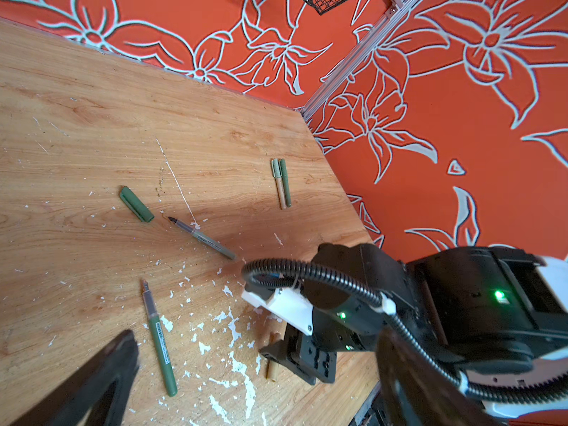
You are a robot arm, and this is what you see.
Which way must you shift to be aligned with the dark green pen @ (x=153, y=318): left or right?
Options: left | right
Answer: left
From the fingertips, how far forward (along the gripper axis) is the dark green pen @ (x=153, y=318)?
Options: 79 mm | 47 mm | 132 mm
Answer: 132 mm
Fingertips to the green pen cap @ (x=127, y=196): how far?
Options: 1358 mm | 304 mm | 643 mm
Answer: 304 mm
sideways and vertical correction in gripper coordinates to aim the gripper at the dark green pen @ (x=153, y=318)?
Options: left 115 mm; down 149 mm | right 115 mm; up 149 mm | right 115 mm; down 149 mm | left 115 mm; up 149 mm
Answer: left 115 mm; down 149 mm
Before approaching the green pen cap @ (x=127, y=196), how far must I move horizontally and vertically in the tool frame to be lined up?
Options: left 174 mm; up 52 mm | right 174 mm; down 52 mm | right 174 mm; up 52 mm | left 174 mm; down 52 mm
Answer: left 174 mm; down 52 mm
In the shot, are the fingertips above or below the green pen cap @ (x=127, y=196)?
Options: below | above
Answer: below
